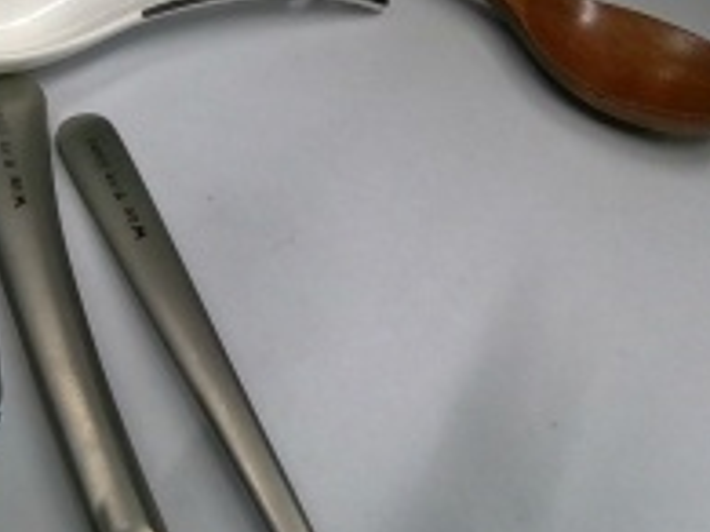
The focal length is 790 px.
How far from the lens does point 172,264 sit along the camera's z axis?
15.3 centimetres

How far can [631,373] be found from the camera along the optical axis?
161 mm

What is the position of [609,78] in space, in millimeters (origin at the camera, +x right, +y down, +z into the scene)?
(63, -47, 197)

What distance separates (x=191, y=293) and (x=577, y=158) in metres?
0.10

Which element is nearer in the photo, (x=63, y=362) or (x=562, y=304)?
(x=63, y=362)

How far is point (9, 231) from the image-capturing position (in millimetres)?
147

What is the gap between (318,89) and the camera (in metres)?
0.19

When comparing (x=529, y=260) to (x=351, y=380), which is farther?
(x=529, y=260)

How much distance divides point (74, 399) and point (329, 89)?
0.322ft

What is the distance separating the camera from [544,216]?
0.18 metres

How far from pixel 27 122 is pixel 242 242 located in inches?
2.10

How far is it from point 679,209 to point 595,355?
5.0 centimetres

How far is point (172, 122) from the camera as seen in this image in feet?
0.58

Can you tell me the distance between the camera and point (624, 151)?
198 millimetres

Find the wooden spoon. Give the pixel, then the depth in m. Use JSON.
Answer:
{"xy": [555, 20], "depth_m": 0.205}

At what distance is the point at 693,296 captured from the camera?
175 mm

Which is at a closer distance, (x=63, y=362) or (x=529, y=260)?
(x=63, y=362)

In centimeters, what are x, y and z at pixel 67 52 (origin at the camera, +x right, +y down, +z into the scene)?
(-6.4, -4.7, 16.9)
